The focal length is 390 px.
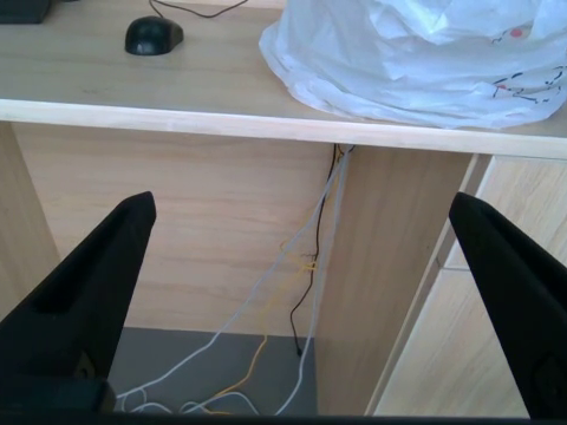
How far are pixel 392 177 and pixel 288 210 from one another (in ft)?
1.287

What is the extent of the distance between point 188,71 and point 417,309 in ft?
1.146

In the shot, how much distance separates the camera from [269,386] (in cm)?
104.6

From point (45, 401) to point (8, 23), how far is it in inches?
22.84

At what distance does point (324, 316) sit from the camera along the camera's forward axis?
97.1 centimetres

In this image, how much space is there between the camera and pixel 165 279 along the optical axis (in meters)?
1.045

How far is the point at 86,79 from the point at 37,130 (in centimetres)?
55.5

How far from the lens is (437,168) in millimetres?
393

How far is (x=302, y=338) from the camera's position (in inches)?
44.69

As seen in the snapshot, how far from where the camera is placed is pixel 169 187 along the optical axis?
862 millimetres

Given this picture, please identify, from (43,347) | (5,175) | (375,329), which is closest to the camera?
(43,347)

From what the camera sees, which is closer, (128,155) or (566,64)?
(566,64)

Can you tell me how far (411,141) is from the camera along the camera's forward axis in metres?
0.305

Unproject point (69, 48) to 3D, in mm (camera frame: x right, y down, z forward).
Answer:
(-232, -177, 404)

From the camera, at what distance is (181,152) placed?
0.809 metres

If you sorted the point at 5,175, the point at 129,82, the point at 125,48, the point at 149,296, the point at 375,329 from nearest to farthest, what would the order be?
1. the point at 129,82
2. the point at 125,48
3. the point at 375,329
4. the point at 5,175
5. the point at 149,296

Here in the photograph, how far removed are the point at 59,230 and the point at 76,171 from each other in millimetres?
203

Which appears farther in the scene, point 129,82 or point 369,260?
point 369,260

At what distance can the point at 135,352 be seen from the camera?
3.607 ft

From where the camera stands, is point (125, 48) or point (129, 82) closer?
point (129, 82)

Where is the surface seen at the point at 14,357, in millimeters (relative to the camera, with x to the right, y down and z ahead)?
(-49, 26, 66)

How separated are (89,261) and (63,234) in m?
1.005

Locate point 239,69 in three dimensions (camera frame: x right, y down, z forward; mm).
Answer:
(-45, -144, 382)
